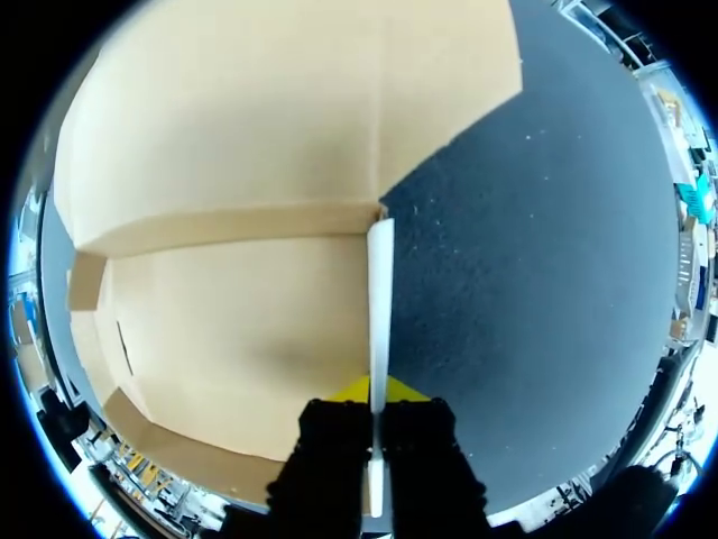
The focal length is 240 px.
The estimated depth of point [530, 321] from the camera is 10.3 cm.
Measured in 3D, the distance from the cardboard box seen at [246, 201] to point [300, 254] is 3.5 cm.
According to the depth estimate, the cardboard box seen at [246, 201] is 8.6 cm from the camera.
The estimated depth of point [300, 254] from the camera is 9.1 cm.
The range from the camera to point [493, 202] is 9.3 cm.
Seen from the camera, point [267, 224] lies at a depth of 8.8 cm.
